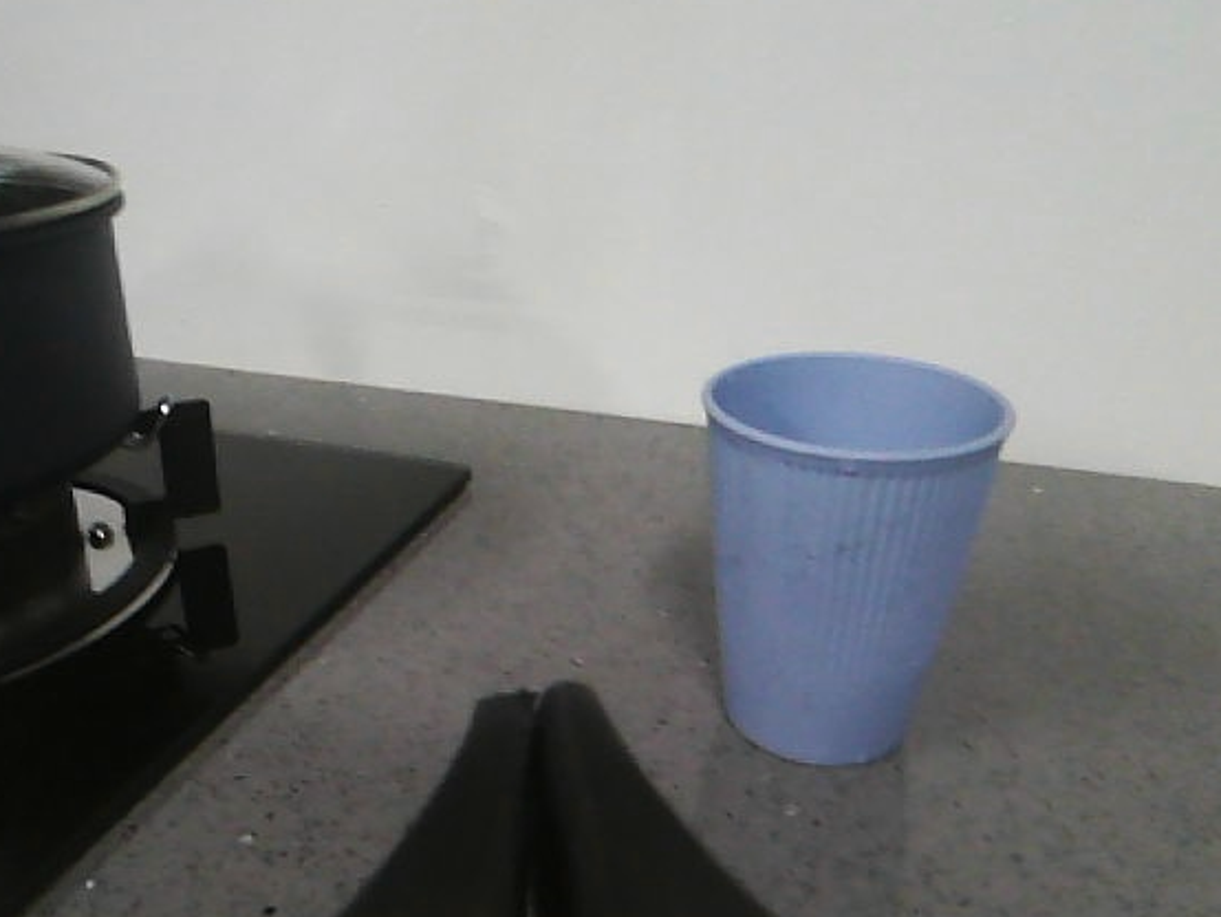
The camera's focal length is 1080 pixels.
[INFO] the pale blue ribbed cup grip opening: 6.6 cm
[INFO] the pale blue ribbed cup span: 12.2 cm
